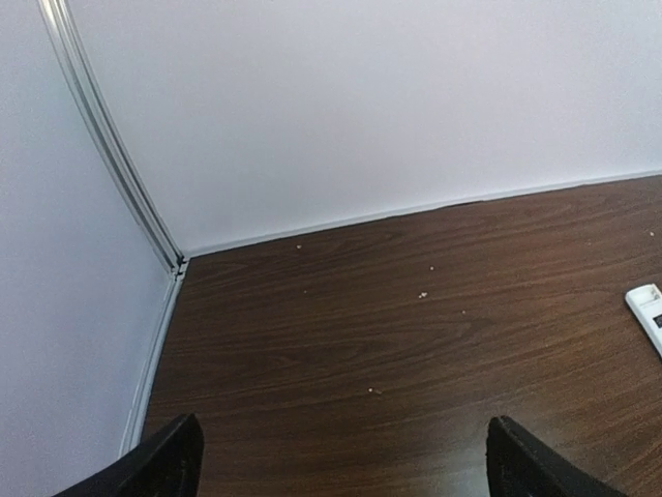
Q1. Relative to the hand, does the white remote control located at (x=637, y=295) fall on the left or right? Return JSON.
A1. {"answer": "right"}

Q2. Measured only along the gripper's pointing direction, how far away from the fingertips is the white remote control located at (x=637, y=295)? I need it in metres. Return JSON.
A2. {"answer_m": 0.221}

